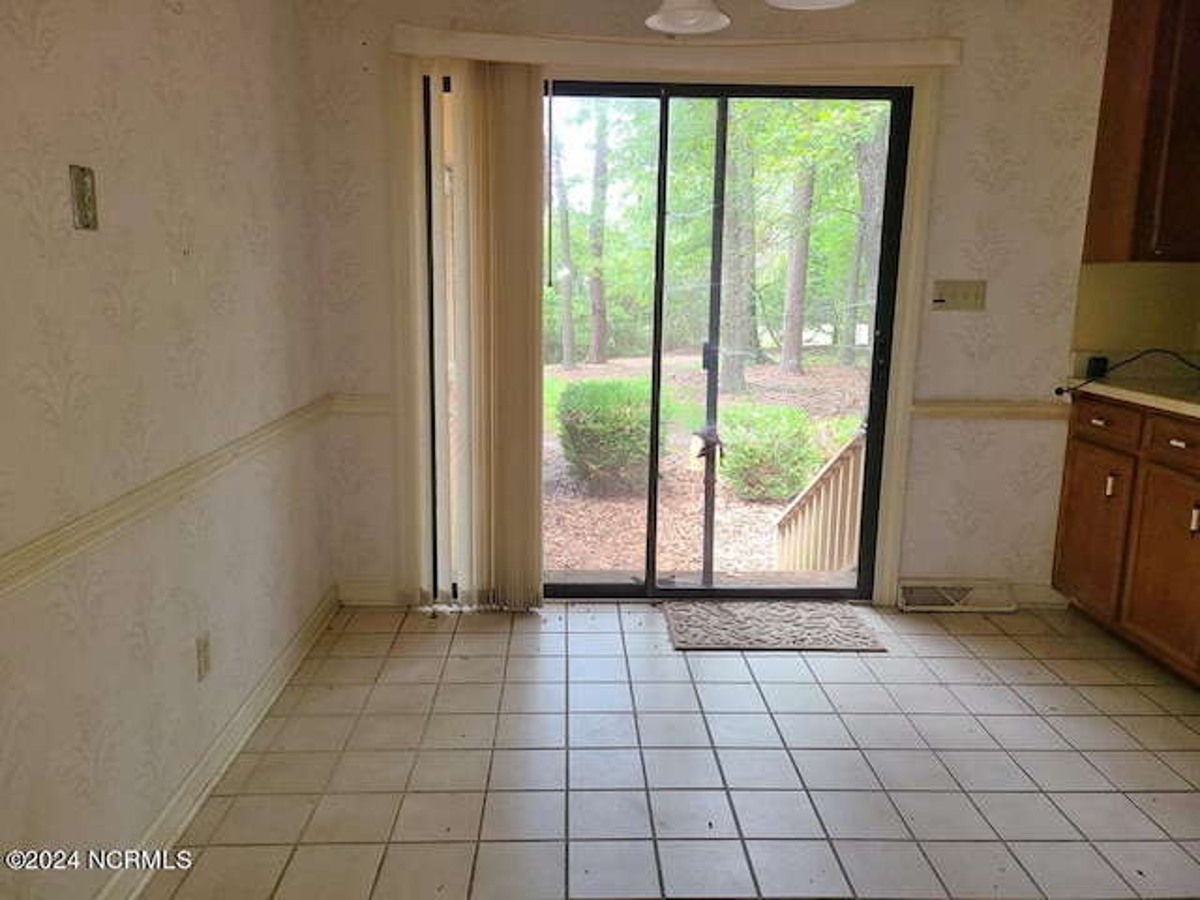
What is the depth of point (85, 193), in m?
1.568
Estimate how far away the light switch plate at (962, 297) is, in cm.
324.0
